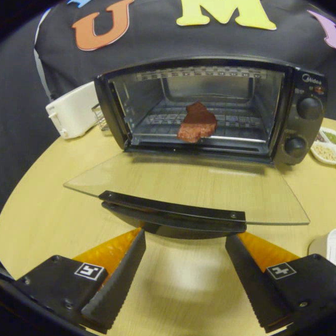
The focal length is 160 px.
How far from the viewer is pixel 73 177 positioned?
0.337 meters

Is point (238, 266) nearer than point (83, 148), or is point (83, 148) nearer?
point (238, 266)

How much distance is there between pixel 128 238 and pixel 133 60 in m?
0.658

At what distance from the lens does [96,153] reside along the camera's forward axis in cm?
39.1

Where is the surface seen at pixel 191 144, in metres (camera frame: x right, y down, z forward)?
(0.039, -0.047, 0.274)

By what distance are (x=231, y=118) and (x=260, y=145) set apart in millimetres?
116

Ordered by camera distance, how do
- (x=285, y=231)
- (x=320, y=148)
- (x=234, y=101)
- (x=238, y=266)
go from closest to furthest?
(x=238, y=266) < (x=285, y=231) < (x=320, y=148) < (x=234, y=101)

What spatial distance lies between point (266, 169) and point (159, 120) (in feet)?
0.819

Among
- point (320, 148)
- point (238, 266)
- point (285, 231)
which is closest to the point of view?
point (238, 266)

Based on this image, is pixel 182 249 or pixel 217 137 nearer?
pixel 182 249

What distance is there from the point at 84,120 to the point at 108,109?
0.282 meters

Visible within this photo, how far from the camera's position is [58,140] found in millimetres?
554

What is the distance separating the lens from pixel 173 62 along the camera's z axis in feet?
0.542

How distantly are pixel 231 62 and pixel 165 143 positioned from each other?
19.3cm

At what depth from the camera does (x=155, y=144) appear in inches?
11.64

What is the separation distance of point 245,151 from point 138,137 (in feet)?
0.654

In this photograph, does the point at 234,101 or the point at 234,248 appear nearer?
the point at 234,248

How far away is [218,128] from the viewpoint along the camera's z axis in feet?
0.966

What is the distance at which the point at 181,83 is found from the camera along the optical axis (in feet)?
1.289

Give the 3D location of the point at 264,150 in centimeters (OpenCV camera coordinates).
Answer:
(15.5, -3.4, 22.9)

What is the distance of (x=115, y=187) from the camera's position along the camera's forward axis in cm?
28.3

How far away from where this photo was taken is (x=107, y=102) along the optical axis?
24.2cm

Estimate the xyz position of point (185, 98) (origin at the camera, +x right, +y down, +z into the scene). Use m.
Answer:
(0.046, -0.225, 0.418)
